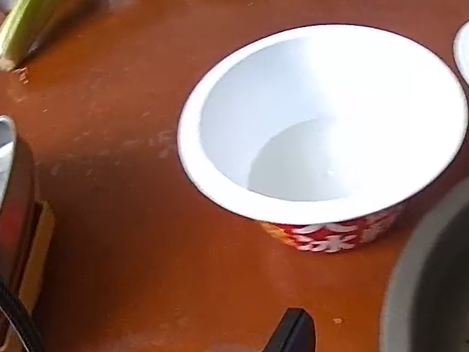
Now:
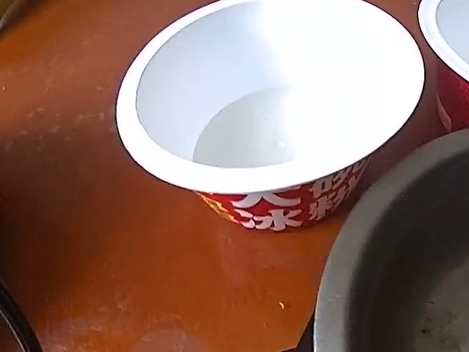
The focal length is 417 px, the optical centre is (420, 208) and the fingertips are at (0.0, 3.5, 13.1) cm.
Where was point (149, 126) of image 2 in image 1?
[212, 159]
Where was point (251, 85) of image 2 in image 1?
[298, 115]
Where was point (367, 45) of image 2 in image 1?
[407, 80]
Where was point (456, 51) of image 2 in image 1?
out of view
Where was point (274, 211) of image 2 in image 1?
[332, 237]
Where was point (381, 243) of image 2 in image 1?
[435, 266]
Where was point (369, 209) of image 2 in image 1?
[424, 236]
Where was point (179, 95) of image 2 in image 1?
[232, 127]
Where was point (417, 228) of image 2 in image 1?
[464, 252]
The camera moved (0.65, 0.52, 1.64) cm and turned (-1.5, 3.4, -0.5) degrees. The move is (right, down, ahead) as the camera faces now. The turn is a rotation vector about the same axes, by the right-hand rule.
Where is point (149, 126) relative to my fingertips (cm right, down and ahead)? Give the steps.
Match in image 1: (212, 159)
Lens distortion: too large to triangulate
Depth by eye ~ 11.3 cm
Right of the camera ~ -8.8 cm
Down from the camera ~ -2.7 cm
From the fingertips = (right, down, depth) - fingertips = (-8.8, -2.7, 11.3) - (0.0, 3.5, 13.1) = (-8.8, -6.2, -1.8) cm
Is that point where the fingertips would close? no
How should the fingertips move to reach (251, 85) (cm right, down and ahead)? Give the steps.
Match in image 1: (298, 115)
Lens distortion: too large to triangulate
Depth by eye ~ 17.4 cm
Right of the camera ~ -7.8 cm
Down from the camera ~ -5.7 cm
From the fingertips = (right, down, depth) - fingertips = (-7.8, -5.7, 17.4) - (0.0, 3.5, 13.1) = (-7.8, -9.2, 4.3) cm
Is that point where the fingertips would close? no
